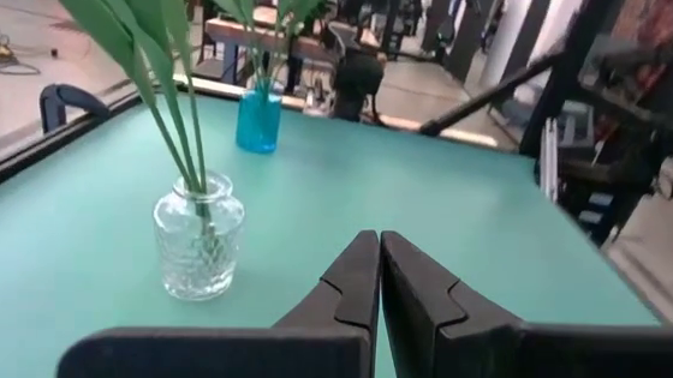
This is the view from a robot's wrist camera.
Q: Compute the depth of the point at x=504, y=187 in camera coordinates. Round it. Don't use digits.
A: sixty-five centimetres
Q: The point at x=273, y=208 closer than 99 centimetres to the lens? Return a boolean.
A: true
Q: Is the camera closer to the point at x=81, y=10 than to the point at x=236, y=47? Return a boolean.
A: true
